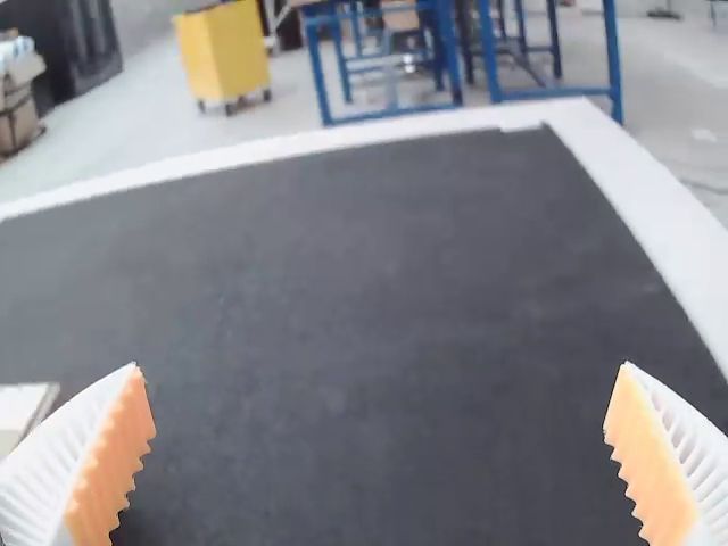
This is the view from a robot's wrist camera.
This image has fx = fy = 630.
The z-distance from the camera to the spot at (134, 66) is 300 in.
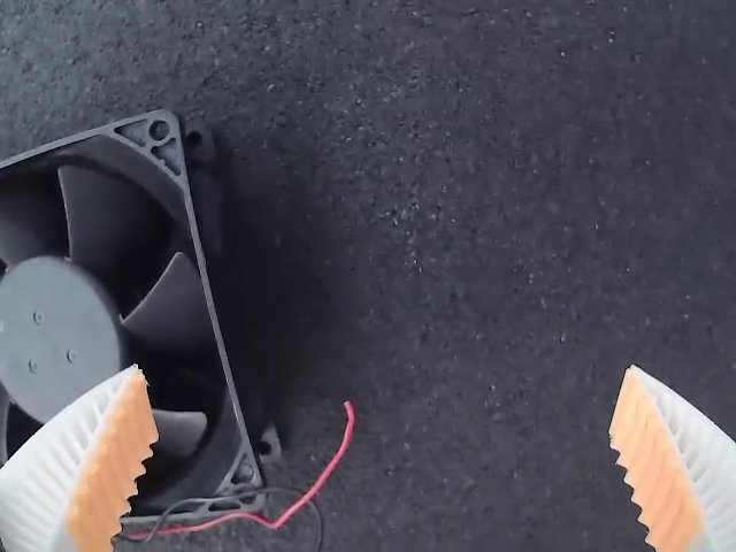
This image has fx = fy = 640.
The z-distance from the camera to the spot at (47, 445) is 4 in.
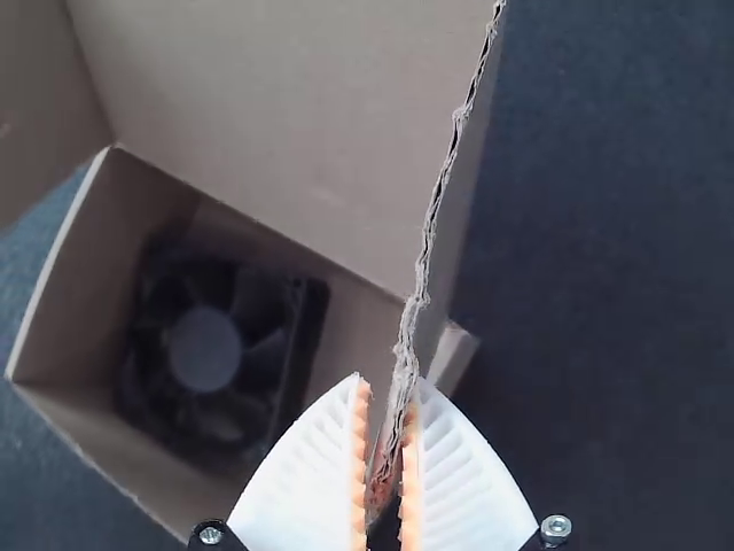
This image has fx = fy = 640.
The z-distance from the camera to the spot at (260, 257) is 13 in.
